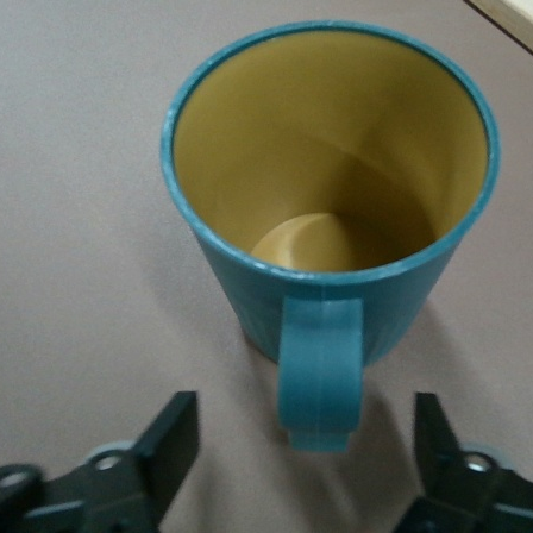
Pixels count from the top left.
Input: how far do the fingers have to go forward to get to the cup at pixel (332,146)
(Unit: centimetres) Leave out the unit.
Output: 1.4
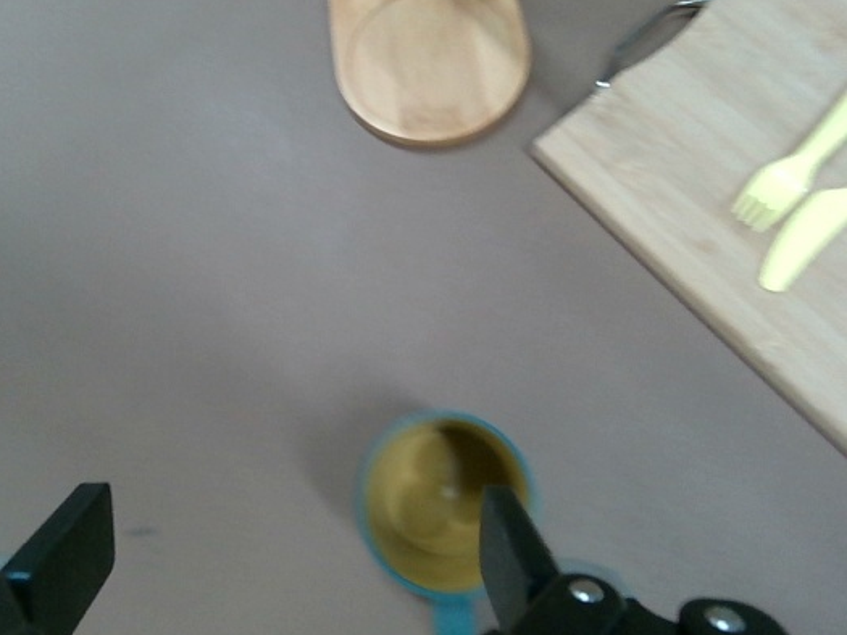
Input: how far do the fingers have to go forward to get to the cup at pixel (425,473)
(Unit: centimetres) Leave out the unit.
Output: 20.0
